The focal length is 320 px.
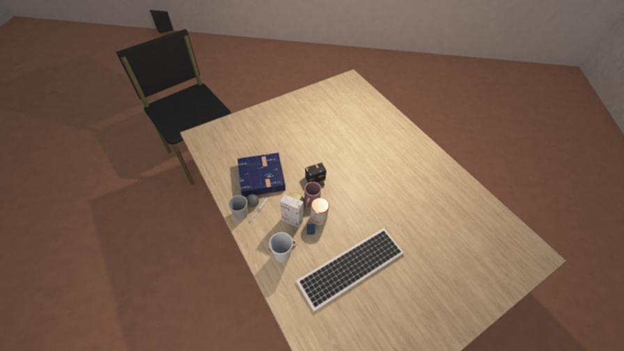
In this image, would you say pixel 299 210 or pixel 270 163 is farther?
pixel 270 163

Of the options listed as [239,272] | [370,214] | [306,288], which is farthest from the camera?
[239,272]

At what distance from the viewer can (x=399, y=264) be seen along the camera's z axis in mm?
1286

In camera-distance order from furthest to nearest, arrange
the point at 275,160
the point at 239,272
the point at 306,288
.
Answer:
1. the point at 239,272
2. the point at 275,160
3. the point at 306,288

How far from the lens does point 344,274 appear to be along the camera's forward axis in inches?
48.78

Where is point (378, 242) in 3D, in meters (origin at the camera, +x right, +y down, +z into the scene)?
(0.275, 0.275, 1.324)

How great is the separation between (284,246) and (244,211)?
0.22 m

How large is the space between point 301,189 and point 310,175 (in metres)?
0.09

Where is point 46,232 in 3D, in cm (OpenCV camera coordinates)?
(-169.2, 36.2, 204.0)

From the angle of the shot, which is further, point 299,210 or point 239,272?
point 239,272

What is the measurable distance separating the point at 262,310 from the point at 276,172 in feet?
2.78

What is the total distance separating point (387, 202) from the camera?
1.46 meters

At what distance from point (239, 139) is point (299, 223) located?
59.9 cm

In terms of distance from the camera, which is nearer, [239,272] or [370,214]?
[370,214]

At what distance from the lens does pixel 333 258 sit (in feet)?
4.19

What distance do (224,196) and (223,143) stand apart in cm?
32.1

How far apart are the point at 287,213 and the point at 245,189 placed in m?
0.24

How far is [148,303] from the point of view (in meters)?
1.81

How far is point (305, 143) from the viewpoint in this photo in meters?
1.66

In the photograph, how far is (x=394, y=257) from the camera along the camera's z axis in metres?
1.29

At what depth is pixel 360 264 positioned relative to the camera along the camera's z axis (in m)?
1.26

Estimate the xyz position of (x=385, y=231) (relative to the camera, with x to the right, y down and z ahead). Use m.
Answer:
(0.311, 0.238, 1.357)

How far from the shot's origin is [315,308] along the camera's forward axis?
116.2 cm
